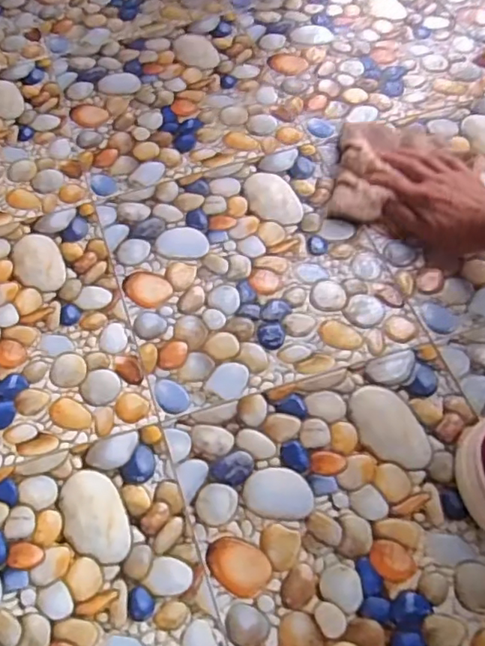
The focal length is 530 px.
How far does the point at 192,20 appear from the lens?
0.824 meters

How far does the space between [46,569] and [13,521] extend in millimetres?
54

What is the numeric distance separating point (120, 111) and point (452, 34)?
0.494 m

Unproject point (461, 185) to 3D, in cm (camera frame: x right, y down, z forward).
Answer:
(22.9, -15.3, 63.8)

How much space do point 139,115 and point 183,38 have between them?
176 mm

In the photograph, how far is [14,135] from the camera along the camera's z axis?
0.682 metres

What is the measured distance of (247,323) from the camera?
0.595 metres

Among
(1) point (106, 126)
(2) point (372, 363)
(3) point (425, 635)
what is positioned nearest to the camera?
(3) point (425, 635)

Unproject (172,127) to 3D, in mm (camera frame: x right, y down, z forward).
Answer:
(-101, -267, 712)

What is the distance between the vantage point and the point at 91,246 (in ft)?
2.032

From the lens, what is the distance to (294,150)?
0.707 m

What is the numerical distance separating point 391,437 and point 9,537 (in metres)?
0.379

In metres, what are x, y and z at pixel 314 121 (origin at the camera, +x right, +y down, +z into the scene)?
(0.087, -0.269, 0.732)

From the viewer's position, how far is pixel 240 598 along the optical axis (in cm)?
48.0

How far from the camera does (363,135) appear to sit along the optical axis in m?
0.681

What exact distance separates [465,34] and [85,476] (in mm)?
804

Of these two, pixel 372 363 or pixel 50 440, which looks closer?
pixel 50 440

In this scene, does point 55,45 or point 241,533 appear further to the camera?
point 55,45

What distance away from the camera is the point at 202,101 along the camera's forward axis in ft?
2.415

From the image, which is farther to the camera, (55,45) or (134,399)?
(55,45)

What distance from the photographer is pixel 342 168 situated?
0.682 metres

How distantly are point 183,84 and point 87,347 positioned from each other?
0.425 meters

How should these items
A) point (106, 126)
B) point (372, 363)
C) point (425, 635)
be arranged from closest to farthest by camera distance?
point (425, 635)
point (372, 363)
point (106, 126)
